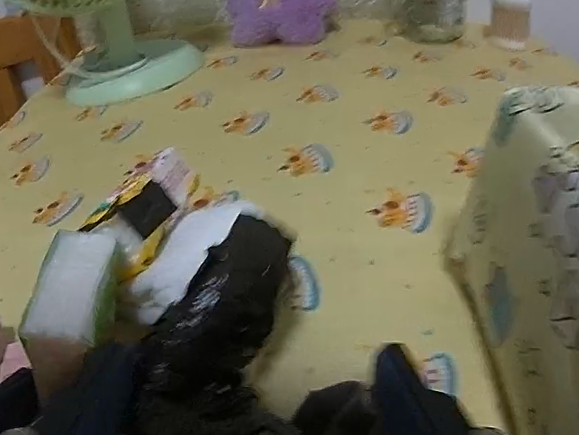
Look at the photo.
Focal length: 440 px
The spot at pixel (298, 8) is 5 centimetres above the table.
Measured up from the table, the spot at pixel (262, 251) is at 6 centimetres.
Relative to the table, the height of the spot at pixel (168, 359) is 6 centimetres.
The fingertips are 5 centimetres off the table.
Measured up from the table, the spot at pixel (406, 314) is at 0 centimetres.
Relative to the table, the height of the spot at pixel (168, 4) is 5 centimetres.
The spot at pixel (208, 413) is 5 centimetres above the table.
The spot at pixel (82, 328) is 7 centimetres above the table.
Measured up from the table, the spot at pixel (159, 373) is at 6 centimetres.
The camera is 16 centimetres above the table.
